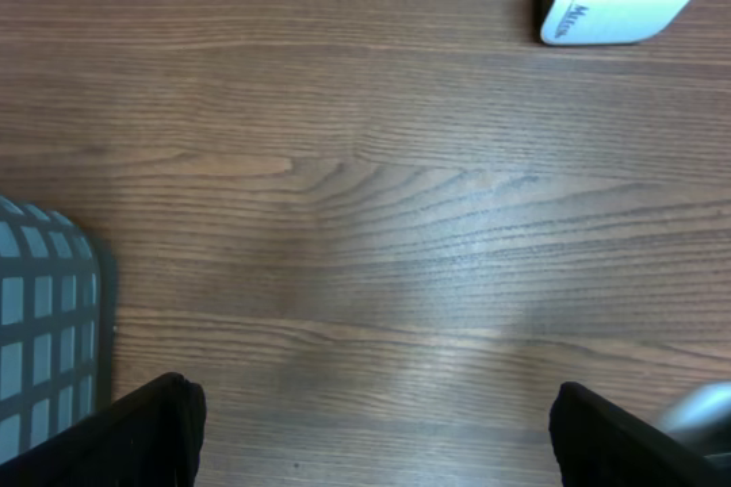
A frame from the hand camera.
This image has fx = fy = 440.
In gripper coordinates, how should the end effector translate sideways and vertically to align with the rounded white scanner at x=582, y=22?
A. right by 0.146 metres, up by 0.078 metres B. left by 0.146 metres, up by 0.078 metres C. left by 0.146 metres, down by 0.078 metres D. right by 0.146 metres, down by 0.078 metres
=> A. right by 0.146 metres, up by 0.078 metres
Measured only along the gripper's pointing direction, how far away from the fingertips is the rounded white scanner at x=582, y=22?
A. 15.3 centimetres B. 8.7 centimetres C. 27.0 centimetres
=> C. 27.0 centimetres
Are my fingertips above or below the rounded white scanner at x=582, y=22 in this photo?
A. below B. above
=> A. below
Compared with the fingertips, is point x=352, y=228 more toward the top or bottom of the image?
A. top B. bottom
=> A. top
